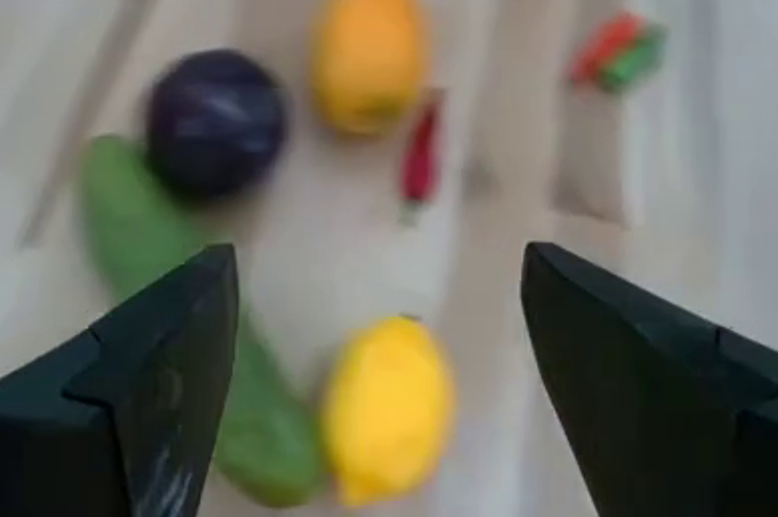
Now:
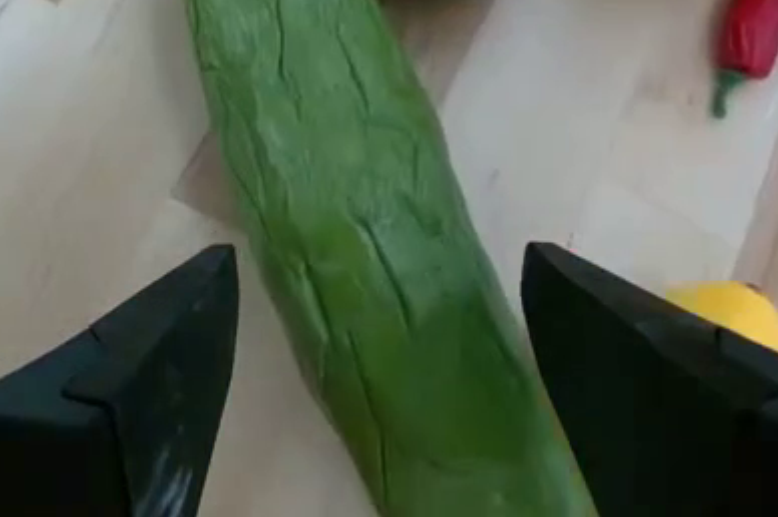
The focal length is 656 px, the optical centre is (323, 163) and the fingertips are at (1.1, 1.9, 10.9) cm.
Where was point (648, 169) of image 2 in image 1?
[372, 264]
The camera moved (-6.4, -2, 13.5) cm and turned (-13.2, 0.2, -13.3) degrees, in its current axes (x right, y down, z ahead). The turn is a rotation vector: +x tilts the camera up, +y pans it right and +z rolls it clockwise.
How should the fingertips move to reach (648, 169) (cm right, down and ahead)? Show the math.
Match in image 1: (372, 264)
Lens distortion: small
Without the rotation = (372, 264) rotated by (13.2, -0.2, 13.3) degrees = (362, 122)
Parallax in x = 362 - 648 = -286 px
Pixels from centre = 362 - 323 = 39 px
Depth = (focal length * move right - pixels from centre * move ahead) / parallax = (656 * (-6.4) - 39 * 13.5) / (-286) = (-4198.4 - 526.5) / (-286) = -4724.9 / (-286) = 16.5 cm
Right of the camera = (x - centre x) * depth / focal length = (648 - 323) * 16.5 / 656 = 8.2 cm
Down from the camera = (y - centre y) * depth / focal length = (169 - 163) * 16.5 / 656 = 0.2 cm
From the fingertips = (right, down, depth) - fingertips = (8.2, 0.2, 16.5) - (1.1, 1.9, 10.9) = (7.1, -1.7, 5.6) cm
Between the fingers? no
